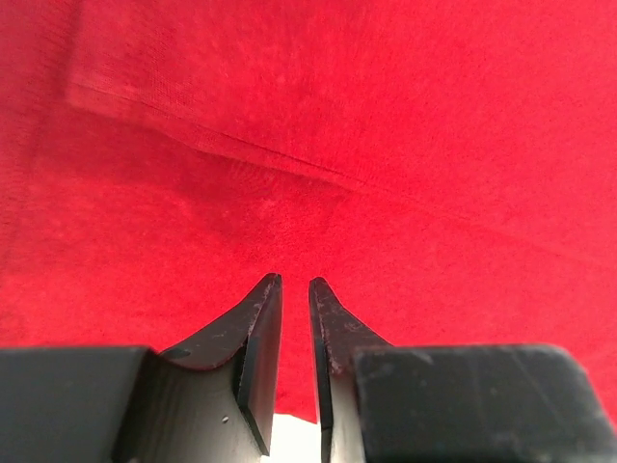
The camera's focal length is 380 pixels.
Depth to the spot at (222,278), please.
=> ~0.195 m
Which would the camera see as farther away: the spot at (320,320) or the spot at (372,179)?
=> the spot at (372,179)
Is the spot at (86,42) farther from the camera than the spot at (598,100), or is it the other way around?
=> the spot at (598,100)
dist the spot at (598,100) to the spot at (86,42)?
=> ~0.234 m
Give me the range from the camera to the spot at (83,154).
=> ~0.155 m
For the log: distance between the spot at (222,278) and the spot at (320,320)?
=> ~0.112 m
